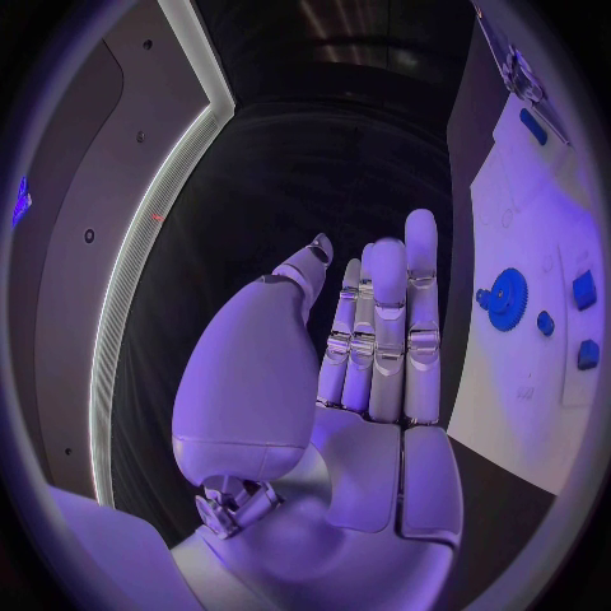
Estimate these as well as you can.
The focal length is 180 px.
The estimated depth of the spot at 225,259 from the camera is 750 millimetres.
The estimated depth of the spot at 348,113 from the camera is 788 millimetres.
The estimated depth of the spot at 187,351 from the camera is 707 millimetres.
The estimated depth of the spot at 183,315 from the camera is 755 millimetres.
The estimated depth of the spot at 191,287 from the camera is 777 millimetres.
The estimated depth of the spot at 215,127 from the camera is 1112 millimetres.
